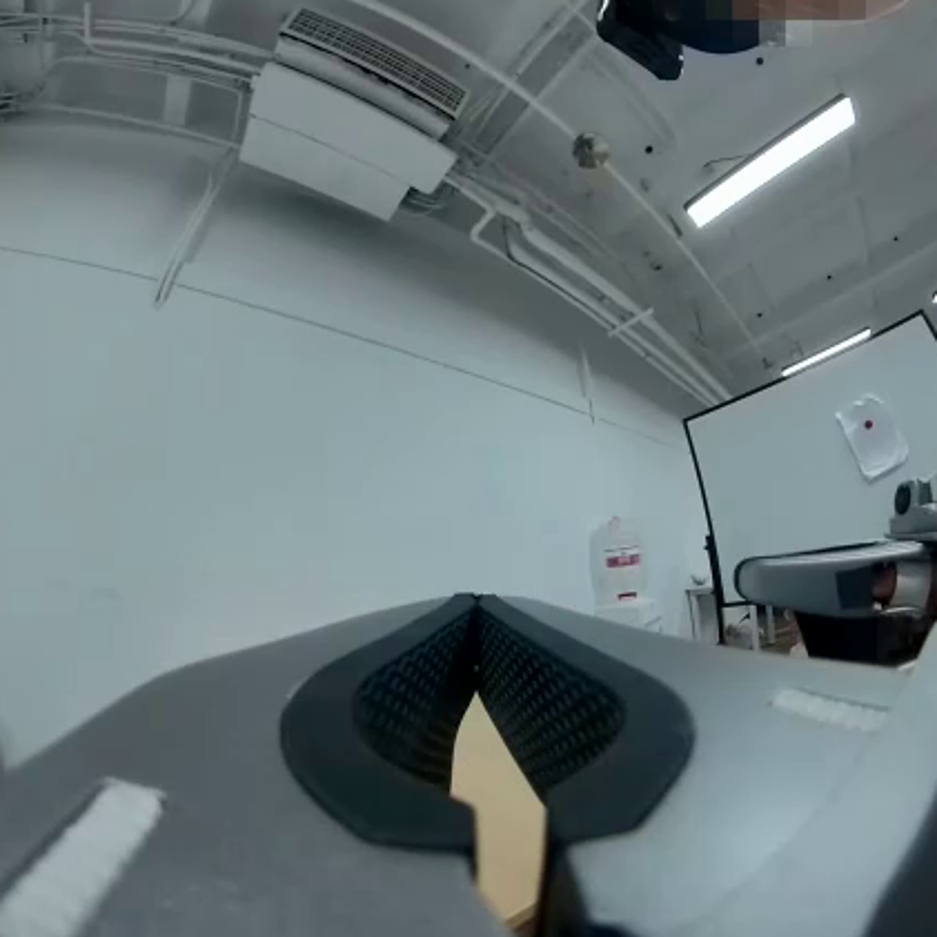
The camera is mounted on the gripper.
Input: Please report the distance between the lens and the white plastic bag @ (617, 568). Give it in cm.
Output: about 166.9 centimetres
